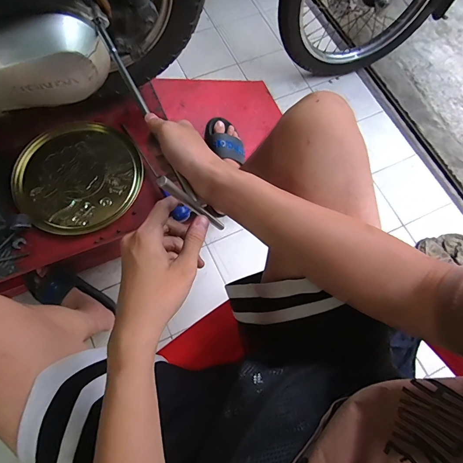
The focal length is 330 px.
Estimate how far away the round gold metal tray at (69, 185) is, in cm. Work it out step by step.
Endpoints: (10, 178), (143, 178)
True size ≈ 28.3 cm
Size in pixels = 143 - 10 = 133 px
Depth = focal length * true size / size in pixels = 330 * 28.3 / 133 = 70.2 cm
